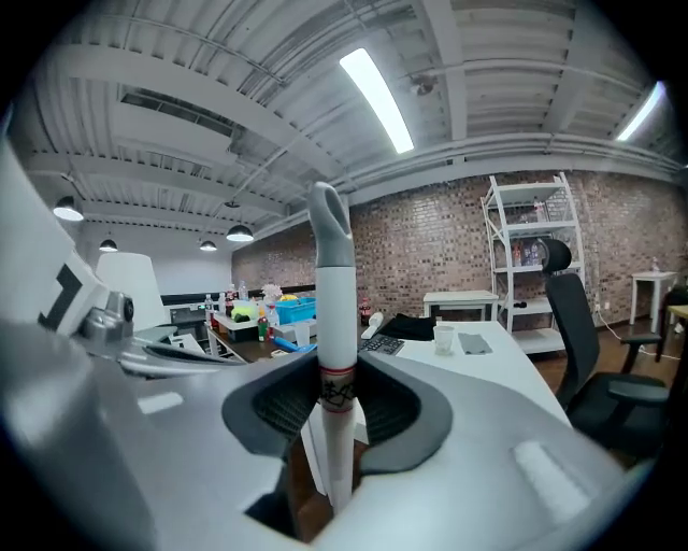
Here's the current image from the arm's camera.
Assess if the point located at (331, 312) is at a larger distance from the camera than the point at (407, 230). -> Nope.
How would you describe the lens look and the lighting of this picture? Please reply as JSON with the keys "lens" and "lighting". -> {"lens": "fisheye with dark corners", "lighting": "bright indoor ceiling lights"}
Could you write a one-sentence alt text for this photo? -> A fisheye view from a gripper in a workspace with a brick wall, white desks, a shelving unit and a black office chair.
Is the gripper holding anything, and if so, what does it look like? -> Yes, it is holding an upright white pen-like object with a grey looped top and dark writing on a band near the jaws.
